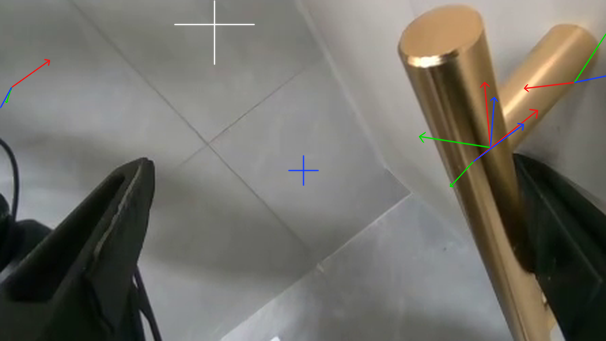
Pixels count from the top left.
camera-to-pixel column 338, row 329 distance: 84.8 cm
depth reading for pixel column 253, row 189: 72.7 cm
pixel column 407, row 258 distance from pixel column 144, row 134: 51.4 cm
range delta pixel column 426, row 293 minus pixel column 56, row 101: 23.3 cm
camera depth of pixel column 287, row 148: 70.2 cm
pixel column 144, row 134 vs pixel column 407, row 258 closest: pixel column 144, row 134
